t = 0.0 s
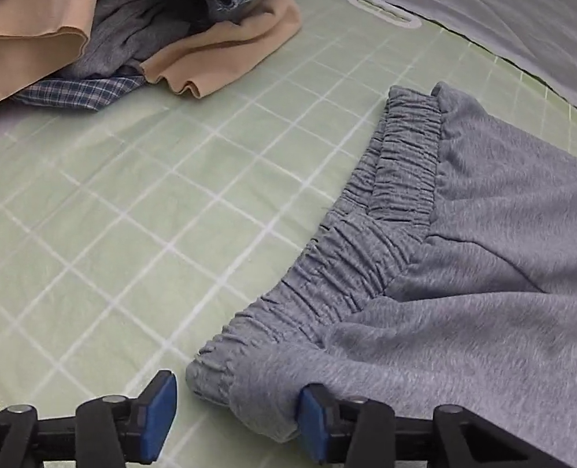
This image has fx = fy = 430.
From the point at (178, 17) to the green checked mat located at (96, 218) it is 19.9cm.
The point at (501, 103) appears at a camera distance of 41.7cm.
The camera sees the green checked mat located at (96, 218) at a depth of 25.1cm.
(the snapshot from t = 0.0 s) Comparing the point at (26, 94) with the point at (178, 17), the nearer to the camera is the point at (26, 94).
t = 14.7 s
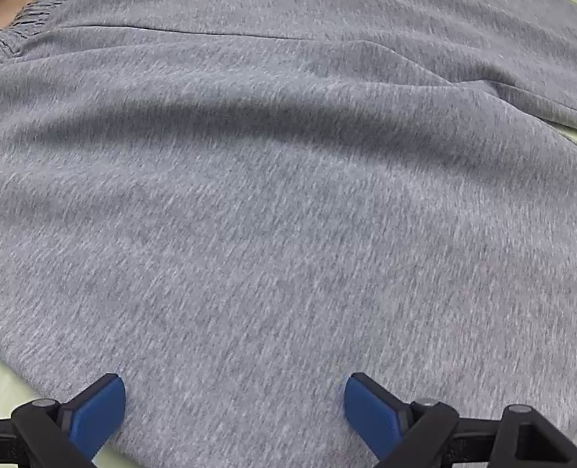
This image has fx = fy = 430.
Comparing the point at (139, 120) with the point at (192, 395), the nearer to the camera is the point at (192, 395).
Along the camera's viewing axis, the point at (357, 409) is 12.7cm out.
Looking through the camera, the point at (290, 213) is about 19.0cm away.
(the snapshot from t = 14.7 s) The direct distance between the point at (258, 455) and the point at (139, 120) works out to 16.3cm.
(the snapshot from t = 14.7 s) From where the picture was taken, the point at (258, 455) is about 13.9cm away.
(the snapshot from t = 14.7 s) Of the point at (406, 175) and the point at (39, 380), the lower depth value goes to the point at (39, 380).
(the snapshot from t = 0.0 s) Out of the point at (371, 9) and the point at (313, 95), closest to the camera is the point at (313, 95).
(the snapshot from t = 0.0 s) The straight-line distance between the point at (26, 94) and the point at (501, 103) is 45.8cm.
